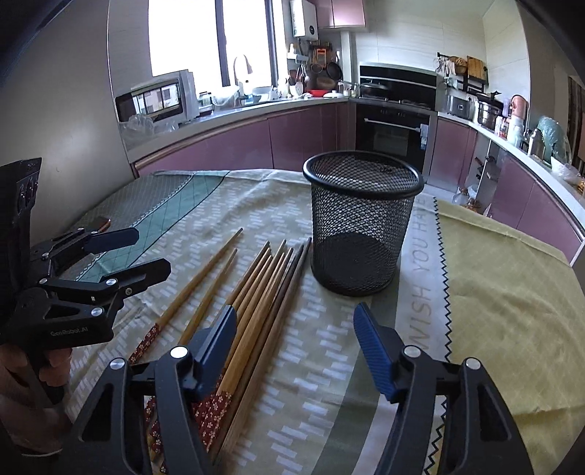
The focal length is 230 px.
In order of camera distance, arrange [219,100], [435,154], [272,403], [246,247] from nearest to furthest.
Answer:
[272,403] < [246,247] < [219,100] < [435,154]

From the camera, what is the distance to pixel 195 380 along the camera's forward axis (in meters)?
0.06

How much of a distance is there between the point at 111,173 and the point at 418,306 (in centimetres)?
65.7

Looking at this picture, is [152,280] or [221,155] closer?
[152,280]

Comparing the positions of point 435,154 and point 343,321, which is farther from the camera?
point 435,154

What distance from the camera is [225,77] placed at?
131.7cm

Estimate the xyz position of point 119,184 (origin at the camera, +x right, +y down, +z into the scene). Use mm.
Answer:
(-447, -177, 429)

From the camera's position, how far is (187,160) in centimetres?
69.2

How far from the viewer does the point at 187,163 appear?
694mm

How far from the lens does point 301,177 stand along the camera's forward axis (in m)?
0.33

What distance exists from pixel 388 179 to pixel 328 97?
2.06m

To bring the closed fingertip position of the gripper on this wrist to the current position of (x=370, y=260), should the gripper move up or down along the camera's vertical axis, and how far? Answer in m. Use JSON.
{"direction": "up", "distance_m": 0.031}

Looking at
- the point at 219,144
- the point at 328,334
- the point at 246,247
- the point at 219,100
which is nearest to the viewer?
the point at 328,334

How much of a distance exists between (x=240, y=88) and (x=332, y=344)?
174.9 cm

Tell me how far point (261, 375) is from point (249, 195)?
250 millimetres

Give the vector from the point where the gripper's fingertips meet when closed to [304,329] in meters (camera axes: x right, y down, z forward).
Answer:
(0.007, 0.022, 0.035)

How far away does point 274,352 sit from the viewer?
15.1 cm

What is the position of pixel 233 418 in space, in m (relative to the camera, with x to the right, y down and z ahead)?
(-0.039, 0.107, 0.112)

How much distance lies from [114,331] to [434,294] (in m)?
0.31

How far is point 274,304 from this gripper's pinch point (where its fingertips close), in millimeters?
56

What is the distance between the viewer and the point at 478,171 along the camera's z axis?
1.28 meters

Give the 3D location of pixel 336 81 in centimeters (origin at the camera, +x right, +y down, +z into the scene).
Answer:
(50.5, -204.1, 206.9)

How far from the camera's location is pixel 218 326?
0.09 metres

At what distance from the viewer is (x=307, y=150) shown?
1483 millimetres

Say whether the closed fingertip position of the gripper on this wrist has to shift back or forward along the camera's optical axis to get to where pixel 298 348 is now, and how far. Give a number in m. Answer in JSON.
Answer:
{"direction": "forward", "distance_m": 0.023}

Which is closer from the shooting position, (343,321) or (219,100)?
(343,321)

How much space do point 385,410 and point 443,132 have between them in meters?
2.33
